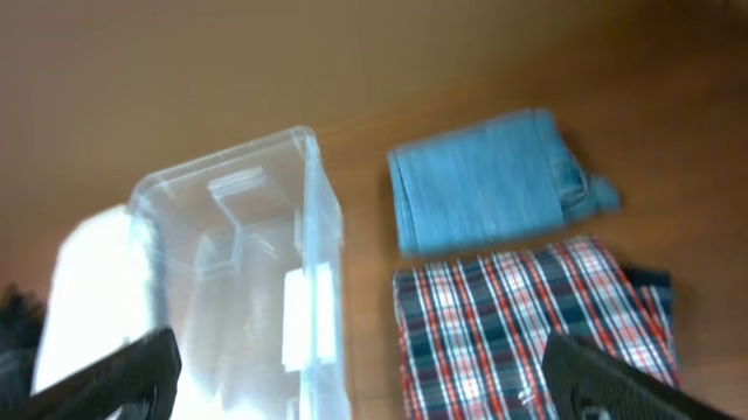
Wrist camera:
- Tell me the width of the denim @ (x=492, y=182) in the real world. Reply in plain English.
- roughly 22.7 cm
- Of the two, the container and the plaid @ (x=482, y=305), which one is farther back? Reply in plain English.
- The farther one is the container.
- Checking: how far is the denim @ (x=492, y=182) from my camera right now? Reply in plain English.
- The denim @ (x=492, y=182) sits about 47.8 cm away.
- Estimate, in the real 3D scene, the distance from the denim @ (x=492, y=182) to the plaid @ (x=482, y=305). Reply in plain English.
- About 16.4 cm.
